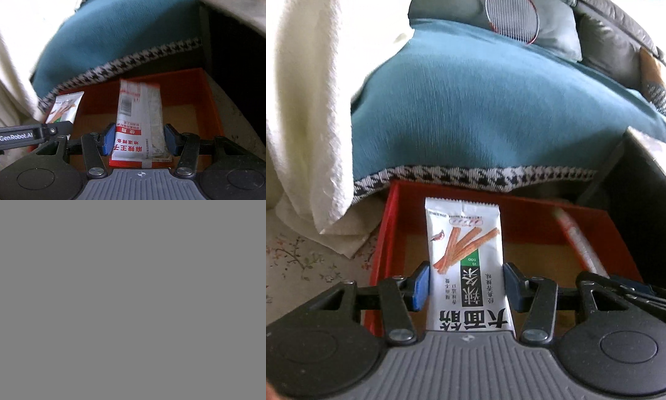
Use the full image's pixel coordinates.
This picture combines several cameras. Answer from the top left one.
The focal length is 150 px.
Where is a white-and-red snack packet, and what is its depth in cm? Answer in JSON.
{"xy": [140, 119], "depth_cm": 14.1}
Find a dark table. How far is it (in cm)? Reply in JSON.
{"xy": [252, 9], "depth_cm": 12.1}
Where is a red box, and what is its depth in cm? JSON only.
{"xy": [210, 97], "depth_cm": 17.4}
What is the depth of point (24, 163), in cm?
4.9
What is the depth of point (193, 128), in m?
0.218
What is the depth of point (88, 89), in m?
0.271
